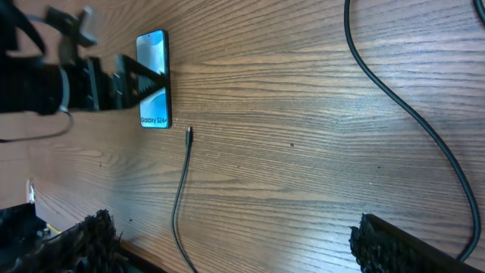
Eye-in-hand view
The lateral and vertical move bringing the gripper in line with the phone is 0.144 meters to the left and 0.044 meters up.
